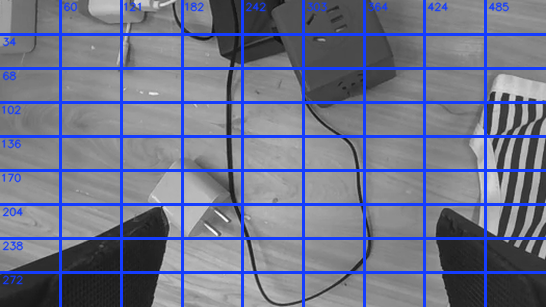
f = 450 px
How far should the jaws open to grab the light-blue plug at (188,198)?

approximately 4.7 centimeters

